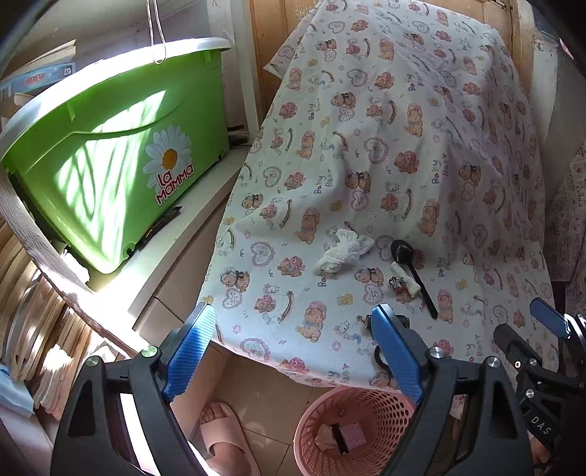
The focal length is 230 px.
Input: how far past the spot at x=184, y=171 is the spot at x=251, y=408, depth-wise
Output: about 138 mm
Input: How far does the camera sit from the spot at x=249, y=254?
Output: about 296 mm
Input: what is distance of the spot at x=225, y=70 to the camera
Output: about 400 mm
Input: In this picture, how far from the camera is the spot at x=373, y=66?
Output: about 246 mm
